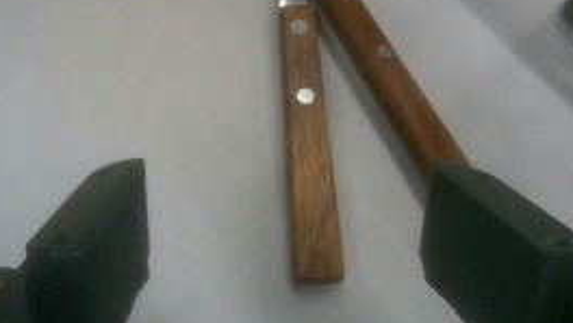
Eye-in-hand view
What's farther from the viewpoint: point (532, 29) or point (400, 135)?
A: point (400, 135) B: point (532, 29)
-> B
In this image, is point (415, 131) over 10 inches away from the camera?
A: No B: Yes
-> A
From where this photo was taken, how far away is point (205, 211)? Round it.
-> 6 inches
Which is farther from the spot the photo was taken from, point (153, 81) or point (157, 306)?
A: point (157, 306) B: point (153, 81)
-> B
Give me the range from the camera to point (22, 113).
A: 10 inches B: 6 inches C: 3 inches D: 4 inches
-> B
